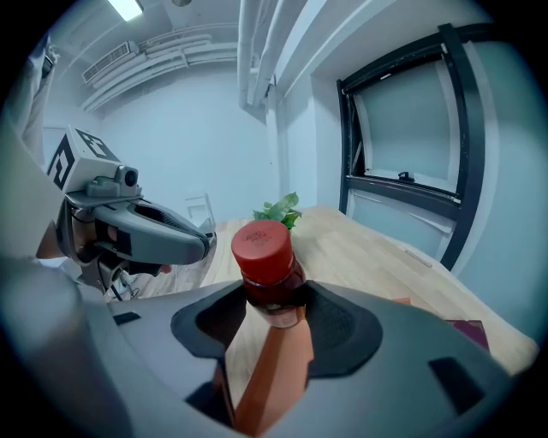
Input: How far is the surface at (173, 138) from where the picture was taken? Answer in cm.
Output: 142.7
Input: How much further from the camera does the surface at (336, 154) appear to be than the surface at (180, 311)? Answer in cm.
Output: 90.8
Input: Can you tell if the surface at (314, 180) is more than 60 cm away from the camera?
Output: yes
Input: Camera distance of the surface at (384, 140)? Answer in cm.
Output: 71.6
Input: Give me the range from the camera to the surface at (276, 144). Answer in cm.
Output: 144.3
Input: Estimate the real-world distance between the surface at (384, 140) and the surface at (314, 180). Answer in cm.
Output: 65.1
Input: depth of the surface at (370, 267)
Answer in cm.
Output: 33.0
